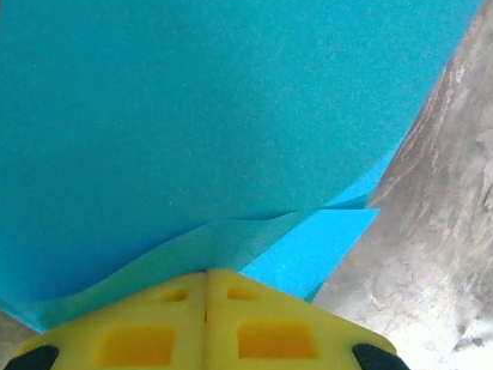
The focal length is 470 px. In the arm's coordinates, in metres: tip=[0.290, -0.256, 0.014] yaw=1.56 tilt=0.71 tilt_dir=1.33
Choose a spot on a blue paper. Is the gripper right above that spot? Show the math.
Blue paper: at (235, 12)
Going straight down, the gripper lands at: (196, 292)
Error right in the image ≈ 0.006 m
Error up in the image ≈ 0.056 m
Image right, in the arm's axes = (cos(yaw), sin(yaw)) = (cos(1.56), sin(1.56)) = (0.011, 1.000)
Image up, in the arm's axes = (-sin(yaw), cos(yaw)) = (-1.000, 0.011)
Move = error right × image right + error up × image up = 0.006 × (0.011, 1.000) + 0.056 × (-1.000, 0.011) = (-0.056, 0.007) m
Target = tip + move = (0.290, -0.256) + (-0.056, 0.007) = (0.234, -0.249) m
Distance to move = √((-0.056)² + 0.007²) = 0.056 m
Lined up (within 0.02 m)? 0.056 ≥ 0.02, so no
